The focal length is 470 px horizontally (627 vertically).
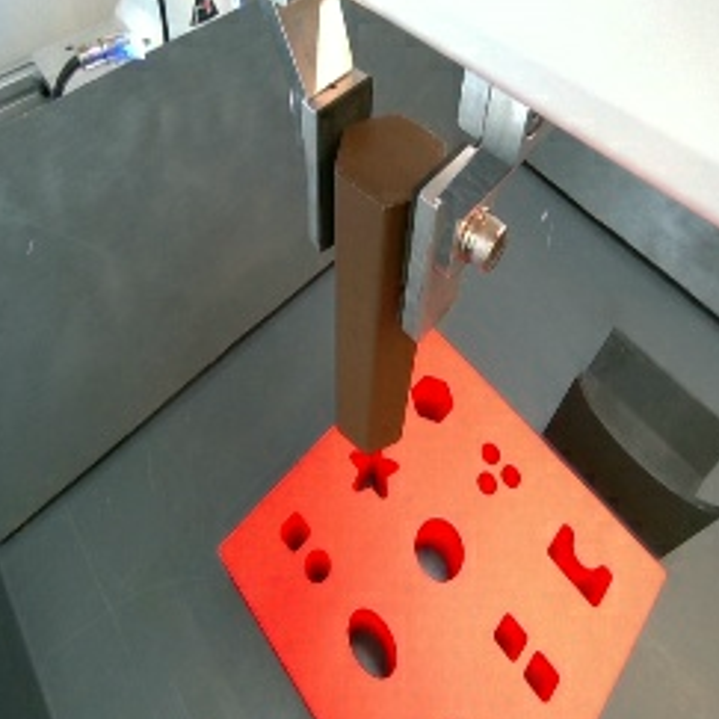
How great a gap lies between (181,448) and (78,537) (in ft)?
0.315

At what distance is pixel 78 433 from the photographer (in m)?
0.386

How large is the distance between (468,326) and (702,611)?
265mm

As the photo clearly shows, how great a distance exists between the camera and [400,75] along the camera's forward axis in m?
0.514

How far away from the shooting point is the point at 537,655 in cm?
31.2

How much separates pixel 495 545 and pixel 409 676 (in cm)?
9.4

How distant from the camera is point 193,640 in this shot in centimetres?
34.6

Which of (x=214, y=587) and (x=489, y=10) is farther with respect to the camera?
(x=214, y=587)

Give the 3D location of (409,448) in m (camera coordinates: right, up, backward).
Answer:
(0.040, -0.053, -0.371)

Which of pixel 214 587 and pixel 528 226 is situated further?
pixel 528 226

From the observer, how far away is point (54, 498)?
387mm

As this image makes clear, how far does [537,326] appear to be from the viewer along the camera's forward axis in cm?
49.4

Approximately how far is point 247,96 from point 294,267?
0.133 metres

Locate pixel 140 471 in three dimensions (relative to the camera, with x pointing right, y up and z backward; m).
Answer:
(-0.193, -0.074, -0.402)

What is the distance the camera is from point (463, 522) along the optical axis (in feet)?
1.136

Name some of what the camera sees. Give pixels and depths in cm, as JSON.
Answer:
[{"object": "red block", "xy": [480, 667], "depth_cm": 30.4}]

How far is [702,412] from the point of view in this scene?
16.49 inches

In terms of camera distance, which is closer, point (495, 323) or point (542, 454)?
point (542, 454)
